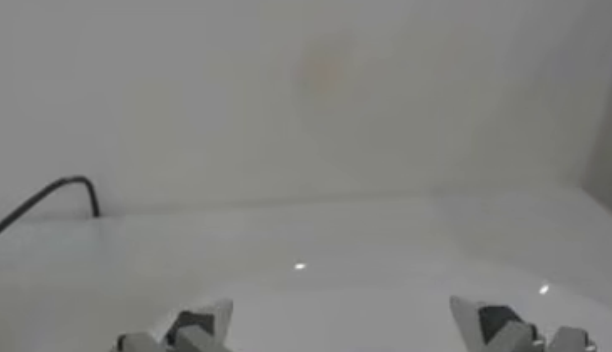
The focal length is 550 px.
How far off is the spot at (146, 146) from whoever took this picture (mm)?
Roughly 586 millimetres from the viewpoint.
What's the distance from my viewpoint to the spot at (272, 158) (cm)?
The spot at (272, 158) sits about 59.2 centimetres away.
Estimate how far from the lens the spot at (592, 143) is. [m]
Depth: 0.592 metres.
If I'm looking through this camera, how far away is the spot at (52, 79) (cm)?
I'd say 56.4 centimetres.
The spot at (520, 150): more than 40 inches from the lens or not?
No.
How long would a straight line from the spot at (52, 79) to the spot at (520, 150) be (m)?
Straight line: 0.495 metres.
